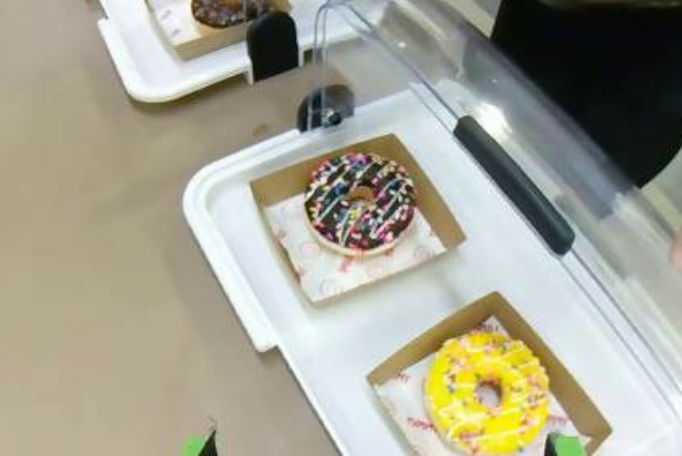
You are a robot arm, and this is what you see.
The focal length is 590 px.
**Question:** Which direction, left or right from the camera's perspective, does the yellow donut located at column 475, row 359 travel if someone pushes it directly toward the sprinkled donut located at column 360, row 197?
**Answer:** left

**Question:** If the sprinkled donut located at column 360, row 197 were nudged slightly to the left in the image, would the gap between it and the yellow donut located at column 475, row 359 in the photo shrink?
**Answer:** no

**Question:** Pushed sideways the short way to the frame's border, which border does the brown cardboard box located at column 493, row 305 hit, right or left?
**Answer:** right

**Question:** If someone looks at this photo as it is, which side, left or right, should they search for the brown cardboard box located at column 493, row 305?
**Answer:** right

